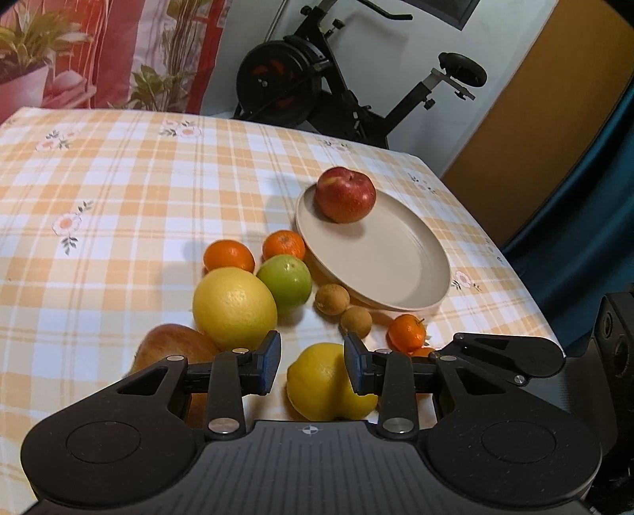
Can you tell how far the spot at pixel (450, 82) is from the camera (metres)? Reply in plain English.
The estimated depth of the spot at pixel (450, 82) from the camera is 0.878 metres.
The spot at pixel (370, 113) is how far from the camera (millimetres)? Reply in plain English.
The range from the camera to the spot at pixel (370, 113) is 1116 millimetres.
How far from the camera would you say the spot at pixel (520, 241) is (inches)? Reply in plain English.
The spot at pixel (520, 241) is at a depth of 31.1 inches.
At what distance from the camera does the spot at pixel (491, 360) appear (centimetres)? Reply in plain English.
The range from the camera to the spot at pixel (491, 360) is 16.6 centimetres.
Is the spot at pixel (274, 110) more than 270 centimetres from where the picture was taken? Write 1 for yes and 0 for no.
0
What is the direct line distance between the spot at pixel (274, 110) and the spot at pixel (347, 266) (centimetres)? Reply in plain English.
The Euclidean distance from the spot at pixel (274, 110) to the spot at pixel (347, 266) measures 125.6 centimetres.
